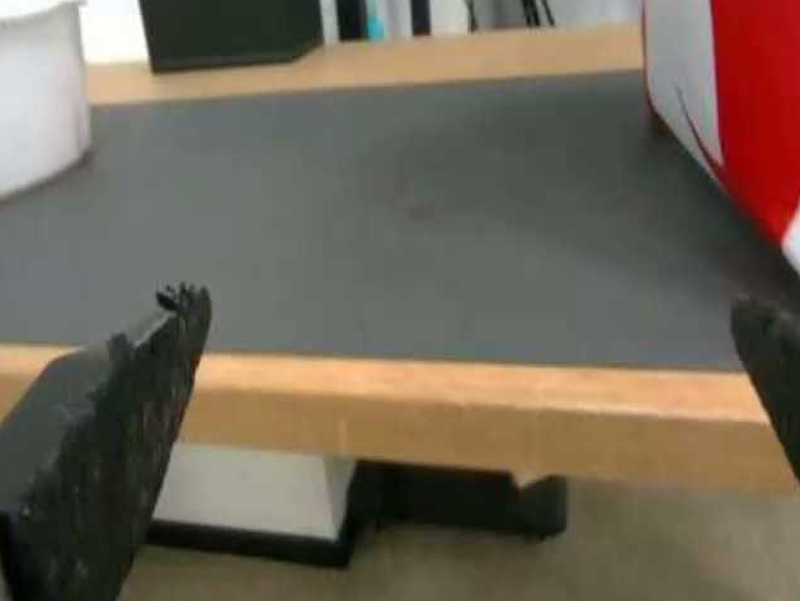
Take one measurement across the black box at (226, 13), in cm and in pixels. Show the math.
True size: about 22.5 cm
Edges: (144, 24), (319, 2)
Size in the image = sqrt((319 - 144)^2 + (24 - 2)^2) = 176 px
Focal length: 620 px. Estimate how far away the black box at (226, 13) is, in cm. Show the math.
Depth = focal length * true size / size in the image = 620 * 22.5 / 176 = 79.3 cm
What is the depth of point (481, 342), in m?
0.247
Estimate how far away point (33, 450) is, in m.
0.081
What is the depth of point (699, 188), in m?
0.341
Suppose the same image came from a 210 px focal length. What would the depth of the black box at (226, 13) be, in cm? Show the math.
Depth = focal length * true size / size in the image = 210 * 22.5 / 176 = 26.8 cm
